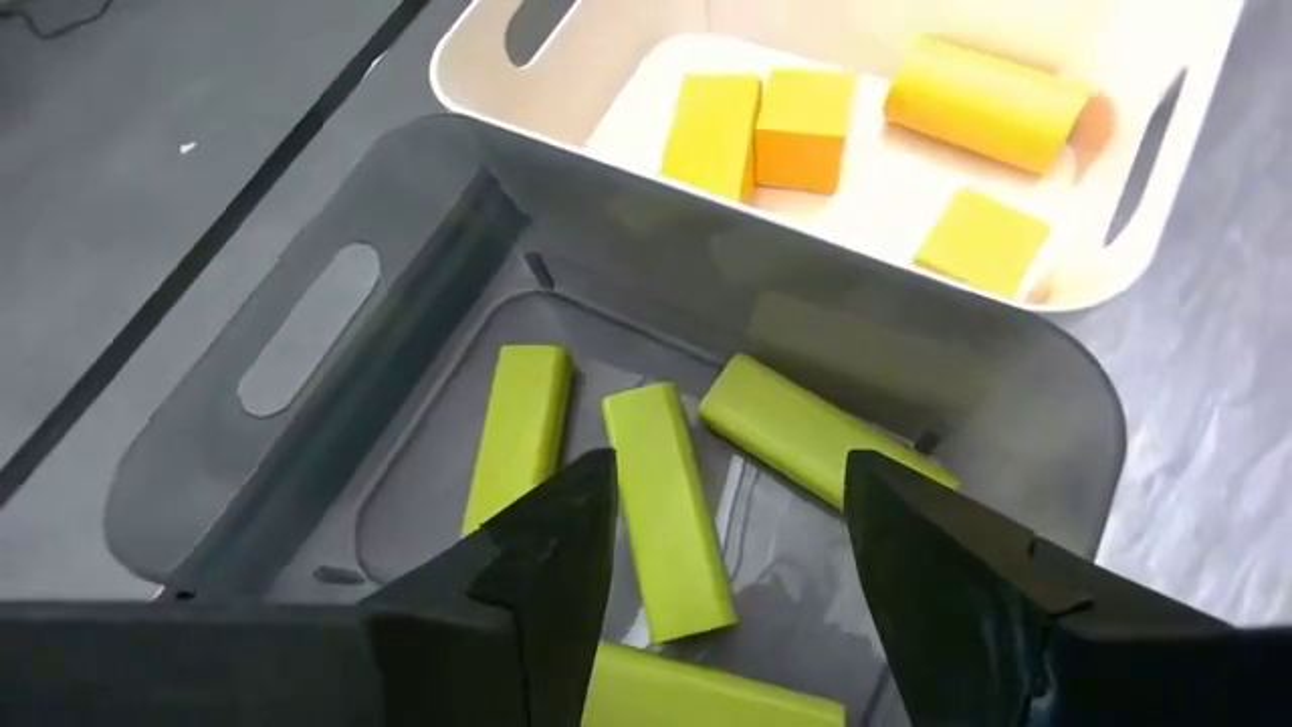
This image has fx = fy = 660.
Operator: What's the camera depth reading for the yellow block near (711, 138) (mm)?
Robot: 228
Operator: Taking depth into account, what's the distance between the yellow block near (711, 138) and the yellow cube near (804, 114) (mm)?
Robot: 33
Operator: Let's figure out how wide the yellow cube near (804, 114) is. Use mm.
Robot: 30
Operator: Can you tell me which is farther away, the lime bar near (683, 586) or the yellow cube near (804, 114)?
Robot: yellow cube
